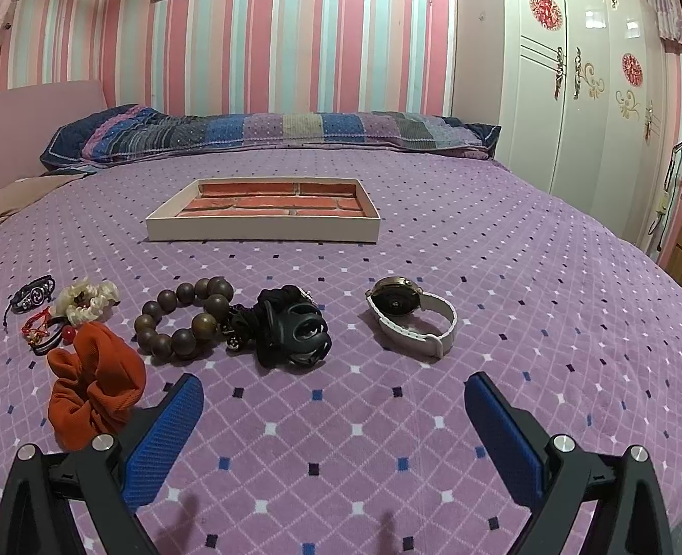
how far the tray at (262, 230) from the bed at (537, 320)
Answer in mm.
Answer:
Just about 347 mm.
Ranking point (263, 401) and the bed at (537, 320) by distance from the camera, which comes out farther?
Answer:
The bed at (537, 320) sits farther back.
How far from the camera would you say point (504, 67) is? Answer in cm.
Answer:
That's 109.3 cm.
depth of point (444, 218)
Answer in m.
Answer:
Around 0.543 m.
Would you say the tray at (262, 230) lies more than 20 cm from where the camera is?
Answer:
Yep
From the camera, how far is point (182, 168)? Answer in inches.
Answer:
Close to 34.8 in.
